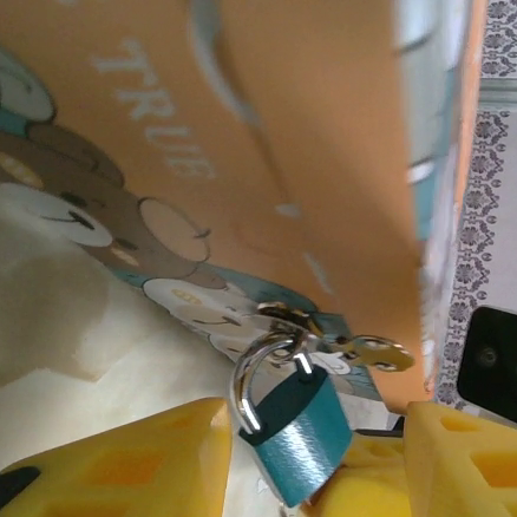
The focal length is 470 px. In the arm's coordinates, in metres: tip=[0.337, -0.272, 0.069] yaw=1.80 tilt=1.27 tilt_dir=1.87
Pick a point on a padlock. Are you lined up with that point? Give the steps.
Padlock: pixel (299, 433)
Where the gripper would land if lowered vertically: (100, 372)
Gap right in the image ~ 0.006 m
Gap up in the image ~ -0.012 m
Image right, in the arm's axes = (cos(yaw), sin(yaw)) = (cos(1.80), sin(1.80)) = (-0.227, 0.974)
Image up, in the arm's axes = (-sin(yaw), cos(yaw)) = (-0.974, -0.227)
Move = gap right * image right + gap up * image up = 0.006 * (-0.227, 0.974) + (-0.012) * (-0.974, -0.227) = (0.010, 0.009) m
Target = tip + move = (0.337, -0.272) + (0.010, 0.009) = (0.347, -0.263) m
Length of the move = sqrt(0.010**2 + 0.009**2) = 0.013 m
Lined up (within 0.02 m)? 0.013 < 0.02, so yes
